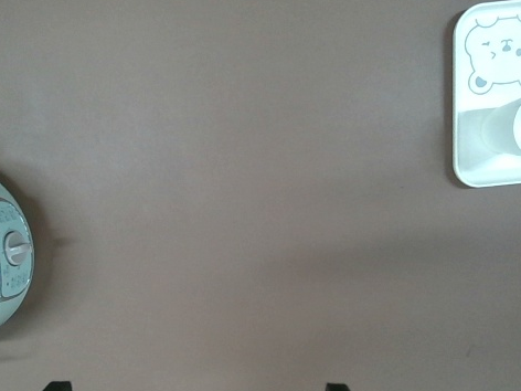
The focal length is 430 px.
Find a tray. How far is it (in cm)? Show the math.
Pixel: (509, 172)
Endpoints: (513, 0), (513, 183)
Size in pixels = 183 - 0 = 183 px
Physical size ≈ 22.2 cm
Depth = focal length · physical size / size in pixels = 430 · 22.2 / 183 = 52.2 cm
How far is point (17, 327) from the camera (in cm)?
60.9
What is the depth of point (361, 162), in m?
0.559
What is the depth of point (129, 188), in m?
0.569
